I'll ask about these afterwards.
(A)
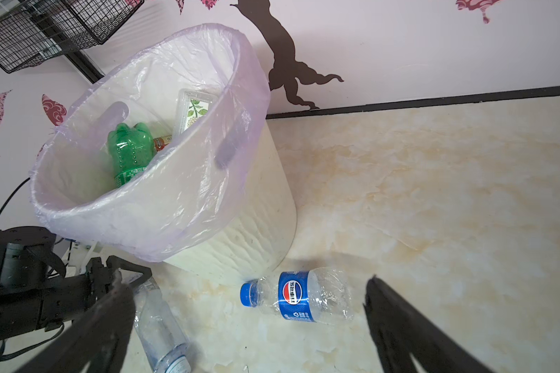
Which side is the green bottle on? left
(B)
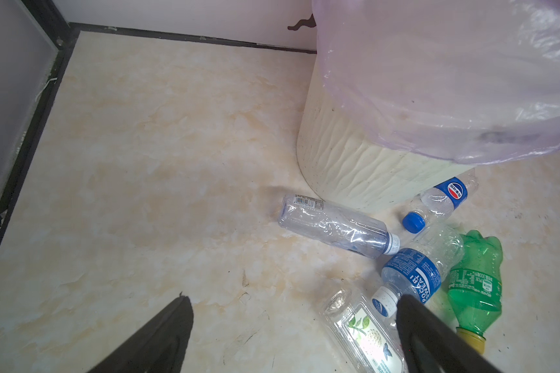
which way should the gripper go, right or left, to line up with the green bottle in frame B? right
